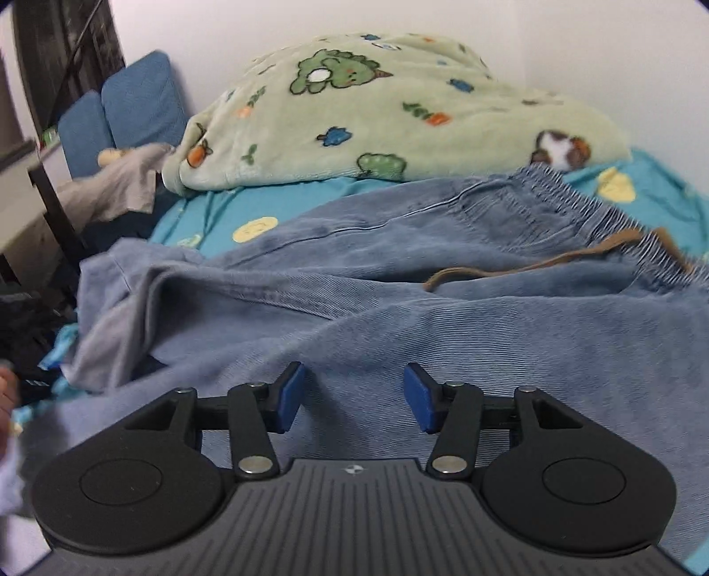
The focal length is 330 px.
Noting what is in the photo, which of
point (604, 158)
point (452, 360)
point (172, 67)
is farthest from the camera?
point (172, 67)

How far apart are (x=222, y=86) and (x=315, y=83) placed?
25.88 inches

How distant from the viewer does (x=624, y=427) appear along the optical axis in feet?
0.36

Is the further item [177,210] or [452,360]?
[177,210]

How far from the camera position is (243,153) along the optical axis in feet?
1.71

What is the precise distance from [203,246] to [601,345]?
17.43 inches

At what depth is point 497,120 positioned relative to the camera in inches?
15.92

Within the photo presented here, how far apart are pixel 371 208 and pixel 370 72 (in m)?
0.38

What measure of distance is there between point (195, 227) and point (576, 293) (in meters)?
0.51

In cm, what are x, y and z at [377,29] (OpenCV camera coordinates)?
(6.9, -83.0, 81.5)

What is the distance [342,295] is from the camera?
0.542 ft

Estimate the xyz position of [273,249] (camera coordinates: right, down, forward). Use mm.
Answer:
(-76, -38, 299)

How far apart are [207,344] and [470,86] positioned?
0.62 meters

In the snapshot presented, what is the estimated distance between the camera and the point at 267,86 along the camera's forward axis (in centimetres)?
54.8

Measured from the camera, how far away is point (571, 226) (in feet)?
0.77

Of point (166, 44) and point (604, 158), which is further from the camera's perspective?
point (166, 44)

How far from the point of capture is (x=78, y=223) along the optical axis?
70.9 cm

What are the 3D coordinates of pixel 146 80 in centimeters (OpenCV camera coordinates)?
(-74.5, -74.6, 82.5)

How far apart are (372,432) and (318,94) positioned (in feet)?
1.84

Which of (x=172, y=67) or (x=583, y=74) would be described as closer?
(x=583, y=74)

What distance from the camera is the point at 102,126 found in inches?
34.18

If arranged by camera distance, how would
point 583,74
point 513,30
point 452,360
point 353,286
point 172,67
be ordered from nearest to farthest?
1. point 452,360
2. point 353,286
3. point 583,74
4. point 513,30
5. point 172,67

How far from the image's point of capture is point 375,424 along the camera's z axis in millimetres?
126
